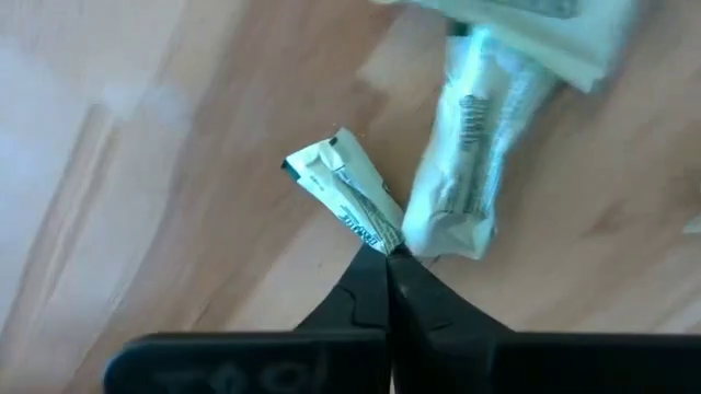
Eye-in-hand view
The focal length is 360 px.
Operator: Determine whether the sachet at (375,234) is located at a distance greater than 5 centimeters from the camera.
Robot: yes
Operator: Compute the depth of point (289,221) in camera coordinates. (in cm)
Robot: 10.0
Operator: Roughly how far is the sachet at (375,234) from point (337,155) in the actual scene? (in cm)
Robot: 2.2
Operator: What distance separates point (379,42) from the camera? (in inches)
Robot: 3.1
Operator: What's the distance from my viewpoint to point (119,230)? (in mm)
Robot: 107
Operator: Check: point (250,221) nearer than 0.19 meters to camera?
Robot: yes
